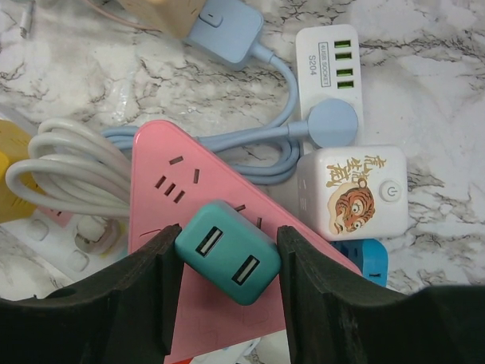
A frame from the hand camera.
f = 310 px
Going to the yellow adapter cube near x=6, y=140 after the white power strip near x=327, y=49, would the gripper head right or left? left
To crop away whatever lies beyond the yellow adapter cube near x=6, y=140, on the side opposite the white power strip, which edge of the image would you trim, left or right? left
